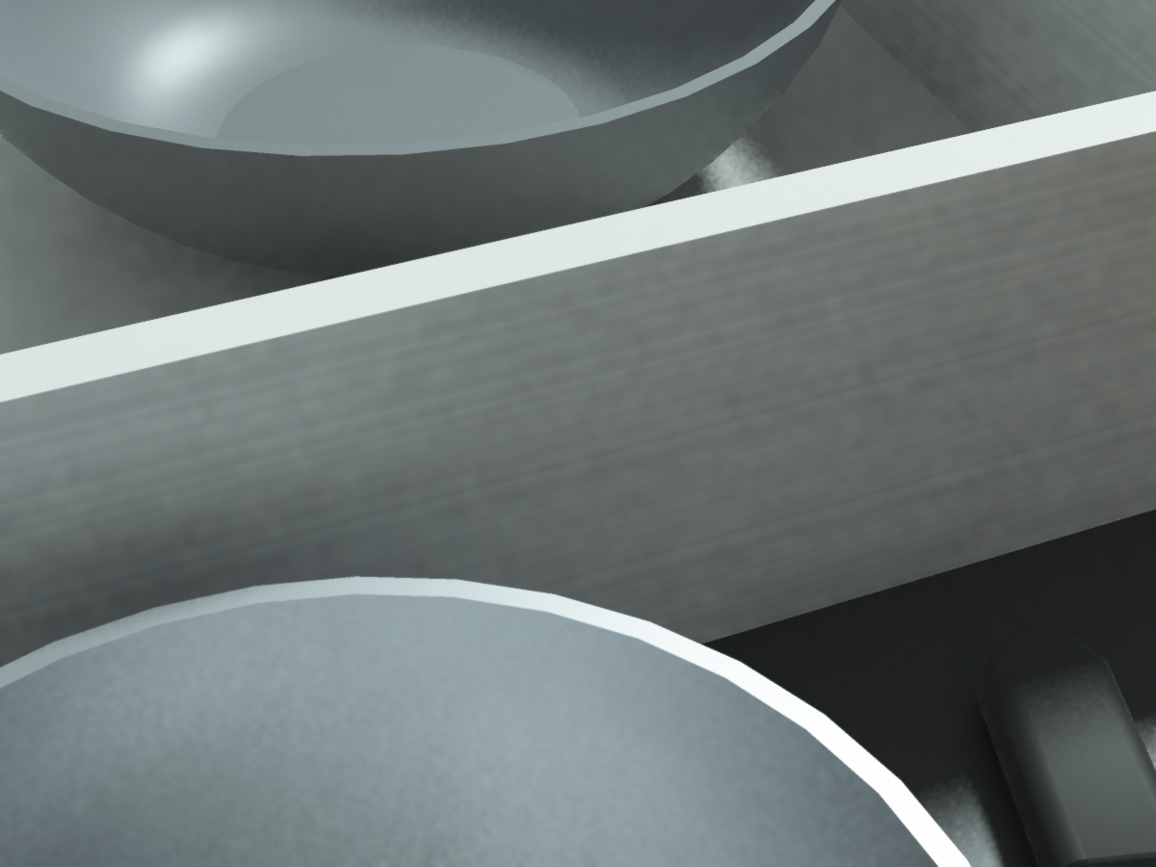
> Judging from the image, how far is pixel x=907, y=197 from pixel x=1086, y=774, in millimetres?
That's roughly 81 millimetres.
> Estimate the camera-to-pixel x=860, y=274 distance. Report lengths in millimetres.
Roughly 275 millimetres.
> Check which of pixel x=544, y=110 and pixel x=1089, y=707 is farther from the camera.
Pixel x=544, y=110.
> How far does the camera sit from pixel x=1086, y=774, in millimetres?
It's roughly 275 millimetres from the lens.
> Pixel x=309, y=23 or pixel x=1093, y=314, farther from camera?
Pixel x=309, y=23 is deeper.
